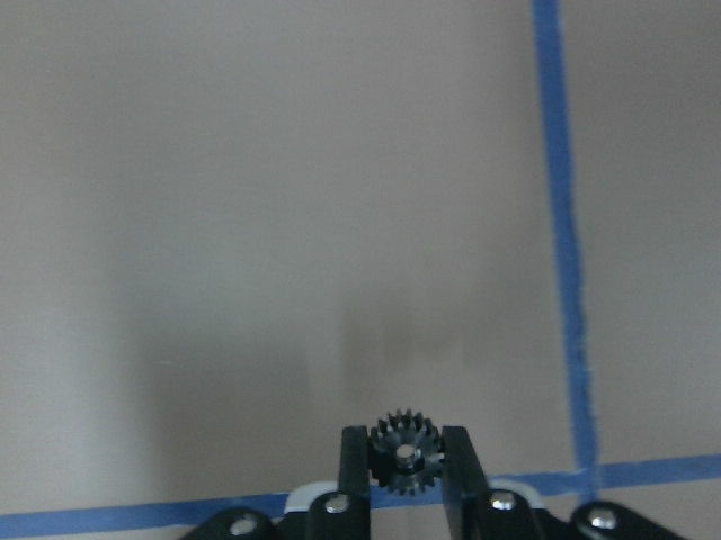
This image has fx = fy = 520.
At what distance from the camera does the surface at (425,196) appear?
19.2 centimeters.
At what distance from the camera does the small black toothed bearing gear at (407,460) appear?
13.8 centimeters.
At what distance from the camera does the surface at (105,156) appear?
19.0 centimeters.
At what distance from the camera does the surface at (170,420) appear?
20.0 centimeters.
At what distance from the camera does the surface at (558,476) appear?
20.3 centimeters.
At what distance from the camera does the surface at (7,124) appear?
18.9 centimeters.
